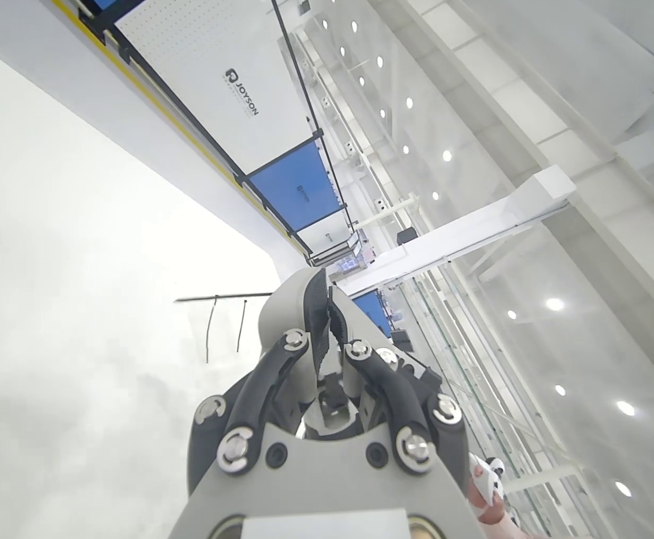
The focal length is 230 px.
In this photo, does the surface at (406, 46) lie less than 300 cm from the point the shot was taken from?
no

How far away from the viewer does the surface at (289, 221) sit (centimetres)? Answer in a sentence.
Seen from the camera, the surface at (289, 221) lies at a depth of 239.3 cm.

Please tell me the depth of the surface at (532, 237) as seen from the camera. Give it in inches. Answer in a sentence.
The depth of the surface at (532, 237) is 121.5 in.

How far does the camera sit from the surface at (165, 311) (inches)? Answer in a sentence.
The surface at (165, 311) is at a depth of 11.6 in.

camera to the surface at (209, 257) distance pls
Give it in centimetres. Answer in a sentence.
The camera is separated from the surface at (209, 257) by 42.8 cm.

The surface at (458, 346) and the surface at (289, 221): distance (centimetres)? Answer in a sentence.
Measured in 3D, the distance from the surface at (458, 346) to the surface at (289, 221) is 375.8 cm.

